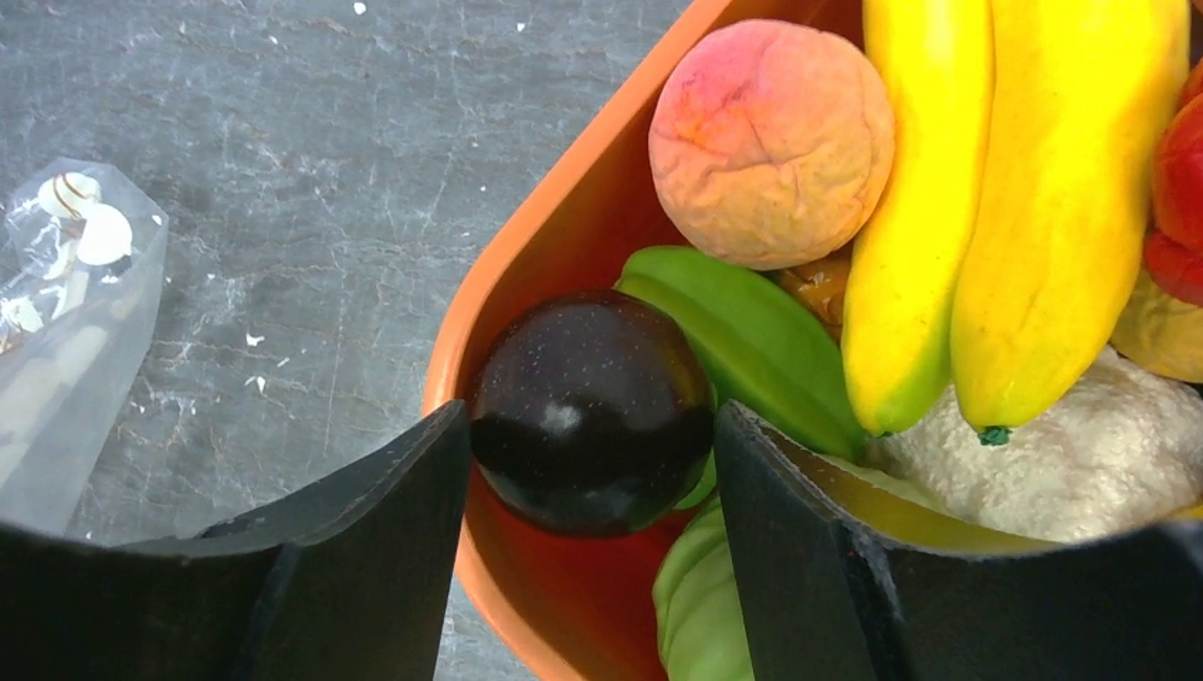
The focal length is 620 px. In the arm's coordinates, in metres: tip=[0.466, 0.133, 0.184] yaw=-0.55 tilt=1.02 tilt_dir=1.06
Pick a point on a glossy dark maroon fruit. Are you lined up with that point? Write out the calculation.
Glossy dark maroon fruit: pixel (595, 412)
Where the gripper would land if it went straight down: (592, 411)
Offset right in the image ≈ 0.001 m
Offset up in the image ≈ 0.000 m
Image right, in the arm's axes = (cos(yaw), sin(yaw)) = (cos(-0.55), sin(-0.55)) = (0.853, -0.523)
Image up, in the arm's axes = (-sin(yaw), cos(yaw)) = (0.523, 0.853)
Move = offset right × image right + offset up × image up = 0.001 × (0.853, -0.523) + 0.000 × (0.523, 0.853) = (0.001, -0.001) m
Goal = tip + move = (0.466, 0.133) + (0.001, -0.001) = (0.467, 0.132) m
Length of the move = √(0.001² + (-0.001)²) = 0.001 m
Lined up (within 0.02 m)? 0.001 < 0.02, so yes
